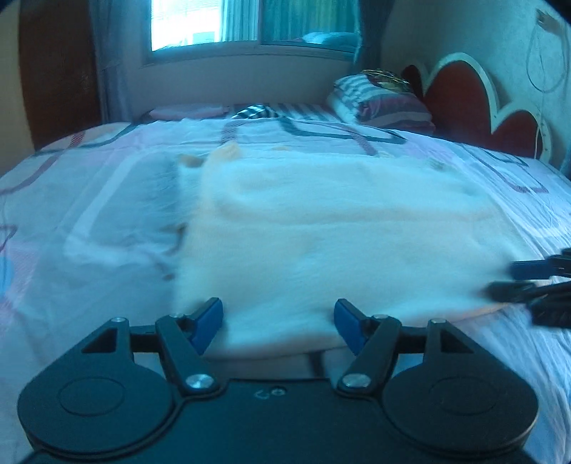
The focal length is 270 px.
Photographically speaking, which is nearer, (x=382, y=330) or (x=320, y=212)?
(x=382, y=330)

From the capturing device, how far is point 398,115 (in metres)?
1.265

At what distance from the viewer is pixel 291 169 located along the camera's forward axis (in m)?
0.304

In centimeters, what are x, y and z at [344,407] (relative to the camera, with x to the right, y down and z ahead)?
(1.5, 3.8, 5.1)

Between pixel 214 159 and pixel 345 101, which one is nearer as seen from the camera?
pixel 214 159

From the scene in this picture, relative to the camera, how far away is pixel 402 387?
0.054m

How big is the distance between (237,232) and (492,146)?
1.523 meters

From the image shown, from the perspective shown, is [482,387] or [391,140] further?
[391,140]

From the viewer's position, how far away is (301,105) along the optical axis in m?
1.745

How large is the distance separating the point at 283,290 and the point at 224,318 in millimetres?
43

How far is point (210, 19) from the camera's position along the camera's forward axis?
1.509 metres

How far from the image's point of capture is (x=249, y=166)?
0.999 ft

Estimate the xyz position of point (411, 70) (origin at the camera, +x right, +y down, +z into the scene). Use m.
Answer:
(1.021, -1.326, 1.548)

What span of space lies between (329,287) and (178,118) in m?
1.652

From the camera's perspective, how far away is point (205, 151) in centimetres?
36.1

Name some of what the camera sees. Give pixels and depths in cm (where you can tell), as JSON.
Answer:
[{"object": "pale cream knitted garment", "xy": [339, 235], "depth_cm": 22.0}, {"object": "red headboard", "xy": [460, 104], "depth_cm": 117.2}, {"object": "striped cloth", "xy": [253, 112], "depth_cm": 91.8}, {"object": "window", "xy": [249, 25]}, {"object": "pink patterned sheet", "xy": [89, 221], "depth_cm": 22.1}]

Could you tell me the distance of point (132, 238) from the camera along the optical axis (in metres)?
0.208

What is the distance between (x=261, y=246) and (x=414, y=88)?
2.065 meters
